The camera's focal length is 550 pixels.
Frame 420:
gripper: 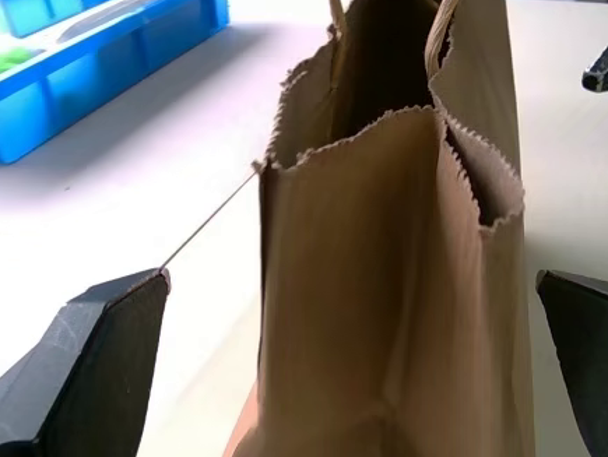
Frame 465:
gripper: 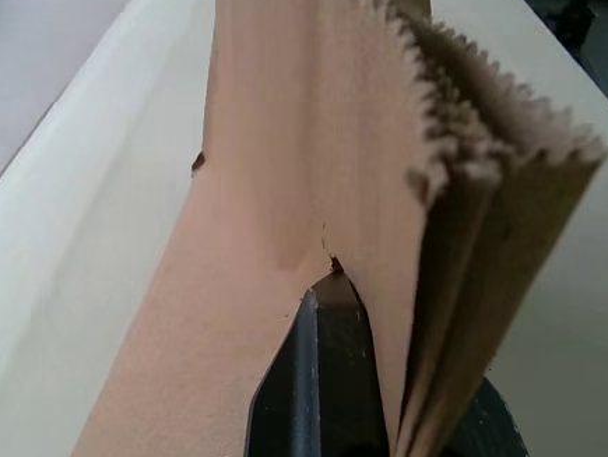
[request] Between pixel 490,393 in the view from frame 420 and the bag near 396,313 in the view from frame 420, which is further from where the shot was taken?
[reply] The bag near 396,313 in the view from frame 420, I'd say.
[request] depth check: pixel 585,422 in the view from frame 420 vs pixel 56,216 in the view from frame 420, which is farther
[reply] Looks like pixel 56,216 in the view from frame 420.
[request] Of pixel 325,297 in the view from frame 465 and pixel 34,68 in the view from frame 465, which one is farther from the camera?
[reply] Pixel 34,68 in the view from frame 465 is the more distant one.
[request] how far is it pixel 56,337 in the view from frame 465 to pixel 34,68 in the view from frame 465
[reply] Somewhere around 26.6 cm.
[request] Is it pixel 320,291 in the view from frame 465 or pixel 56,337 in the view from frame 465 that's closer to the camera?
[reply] Pixel 320,291 in the view from frame 465, I think.
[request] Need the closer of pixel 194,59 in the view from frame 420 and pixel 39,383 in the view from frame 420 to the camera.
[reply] Pixel 39,383 in the view from frame 420, I think.
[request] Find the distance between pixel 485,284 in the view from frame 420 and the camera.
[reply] The camera is 9.0 cm from pixel 485,284 in the view from frame 420.
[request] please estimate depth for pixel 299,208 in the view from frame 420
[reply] Roughly 9.4 cm.
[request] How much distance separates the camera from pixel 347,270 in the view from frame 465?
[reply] Pixel 347,270 in the view from frame 465 sits about 9.0 cm away.
